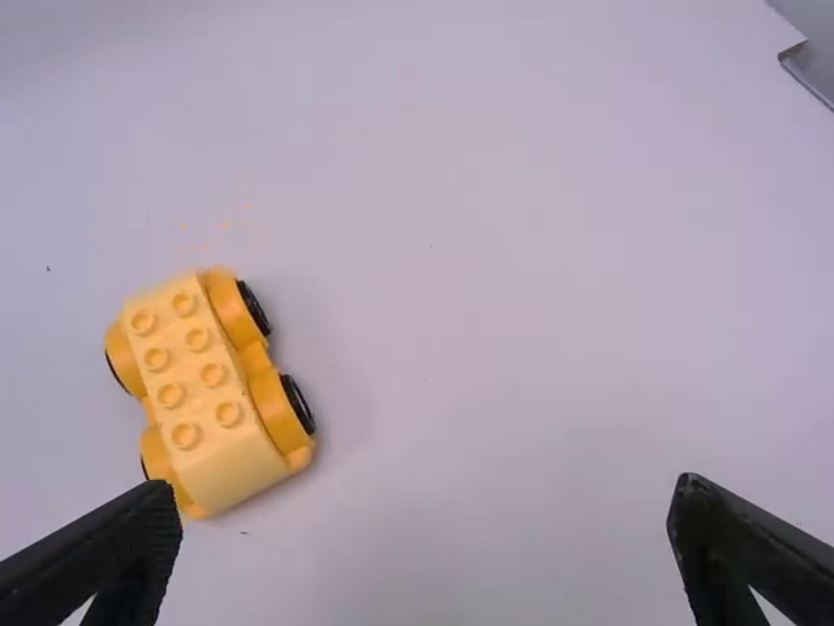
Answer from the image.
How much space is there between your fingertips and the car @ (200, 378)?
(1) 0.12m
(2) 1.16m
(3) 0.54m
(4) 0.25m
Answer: 1
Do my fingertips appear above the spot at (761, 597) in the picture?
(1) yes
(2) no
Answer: 1
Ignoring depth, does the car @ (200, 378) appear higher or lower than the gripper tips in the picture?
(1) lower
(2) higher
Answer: 2
